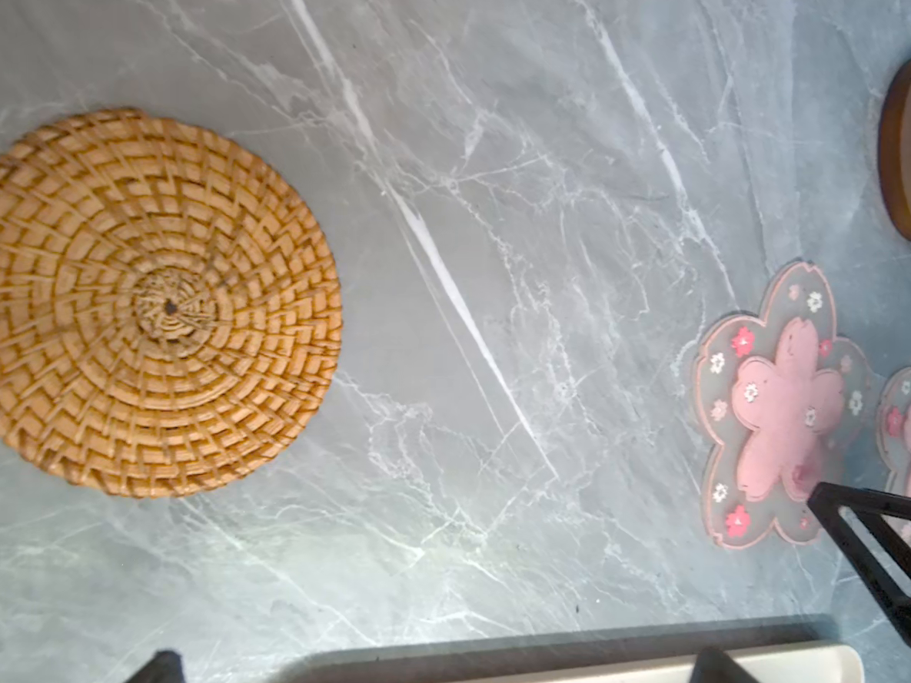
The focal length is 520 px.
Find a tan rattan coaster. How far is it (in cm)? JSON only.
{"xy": [143, 289], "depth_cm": 15.6}
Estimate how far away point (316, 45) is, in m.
0.175
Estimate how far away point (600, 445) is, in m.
0.241
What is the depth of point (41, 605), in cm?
15.6
